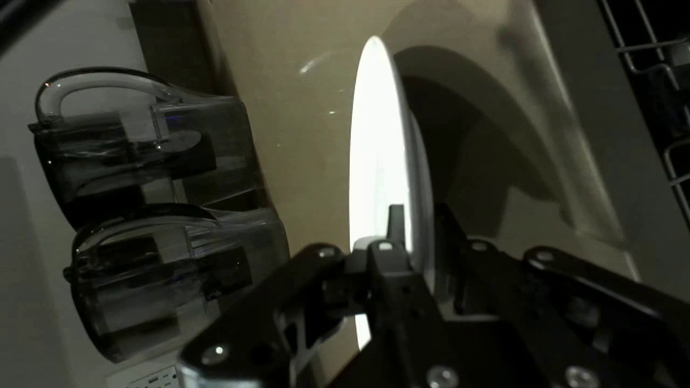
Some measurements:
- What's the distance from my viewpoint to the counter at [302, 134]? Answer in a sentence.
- The scene depth at the counter at [302, 134] is 41.0 cm.
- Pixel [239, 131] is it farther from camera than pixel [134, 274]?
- Yes
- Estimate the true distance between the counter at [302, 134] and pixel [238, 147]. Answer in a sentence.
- The straight-line distance between the counter at [302, 134] and pixel [238, 147] is 22.6 cm.
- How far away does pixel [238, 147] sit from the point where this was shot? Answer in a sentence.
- Along the camera's viewing axis, pixel [238, 147] is 60.2 cm out.
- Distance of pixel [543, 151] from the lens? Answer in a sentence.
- Pixel [543, 151] lies at roughly 16.3 cm from the camera.
